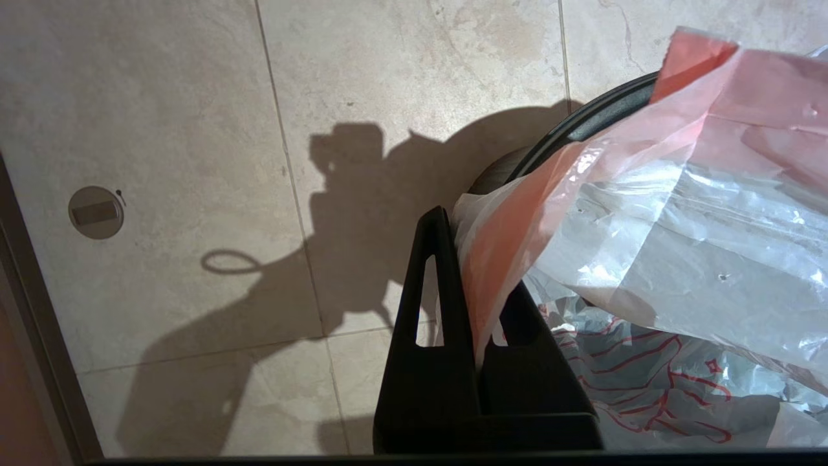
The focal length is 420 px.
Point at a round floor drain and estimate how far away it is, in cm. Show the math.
Pixel: (96, 211)
Edge pixels: (68, 212), (123, 212)
Apparent size = 123 - 68 = 55 px
Actual size: about 6.0 cm
Distance from the camera = focal length * actual size / apparent size = 420 * 6.0 / 55 = 45.8 cm
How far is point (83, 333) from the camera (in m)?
0.49
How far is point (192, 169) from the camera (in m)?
0.45
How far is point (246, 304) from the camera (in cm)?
48.3
